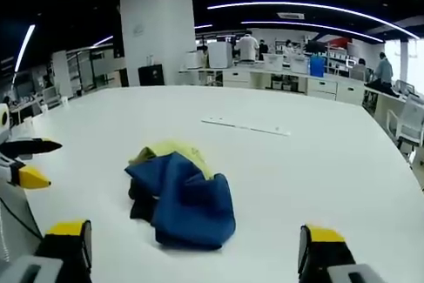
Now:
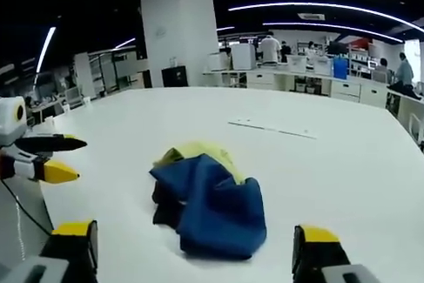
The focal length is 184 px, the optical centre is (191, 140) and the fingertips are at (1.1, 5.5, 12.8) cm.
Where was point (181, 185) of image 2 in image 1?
[154, 181]
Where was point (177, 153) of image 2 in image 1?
[150, 152]
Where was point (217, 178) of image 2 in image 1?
[187, 174]
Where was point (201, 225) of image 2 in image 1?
[174, 219]
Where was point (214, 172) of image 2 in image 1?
[185, 169]
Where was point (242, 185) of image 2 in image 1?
[211, 180]
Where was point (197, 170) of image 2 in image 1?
[168, 167]
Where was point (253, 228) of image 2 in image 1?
[222, 221]
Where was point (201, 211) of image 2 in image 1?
[173, 205]
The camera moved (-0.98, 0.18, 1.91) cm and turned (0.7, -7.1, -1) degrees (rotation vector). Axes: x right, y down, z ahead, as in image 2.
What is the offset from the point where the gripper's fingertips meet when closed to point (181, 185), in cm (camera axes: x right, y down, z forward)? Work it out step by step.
Same point in image 1: (154, 181)
Lens distortion: small
With the camera's turn undone = (154, 181) rotated by (-0.7, 7.1, 1) degrees = (176, 182)
Parallax in x = 176 − 181 = -5 px, too small to triangulate
Estimated depth ≈ 25.8 cm
Right of the camera ≈ -1.4 cm
Down from the camera ≈ 6.5 cm
Offset = (right, down, depth) − fingertips = (-1.4, 6.5, 25.8) − (1.1, 5.5, 12.8) = (-2.5, 1.0, 13.0) cm
If I closed now, would that point be between the fingertips? no
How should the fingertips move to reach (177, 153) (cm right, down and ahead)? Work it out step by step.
Same point in image 1: (150, 152)
Lens distortion: small
With the camera's turn undone = (150, 152) rotated by (-0.7, 7.1, 1) degrees = (173, 153)
Parallax in x = 173 − 177 = -4 px, too small to triangulate
Estimated depth ≈ 30.1 cm
Right of the camera = (x − centre x) × depth / focal length = (177 − 191) × 30.1 / 184 = -2.3 cm
Down from the camera = (y − centre y) × depth / focal length = (153 − 140) × 30.1 / 184 = 2.1 cm
Offset = (right, down, depth) − fingertips = (-2.3, 2.1, 30.1) − (1.1, 5.5, 12.8) = (-3.4, -3.4, 17.3) cm
If I closed now, would that point be between the fingertips? no
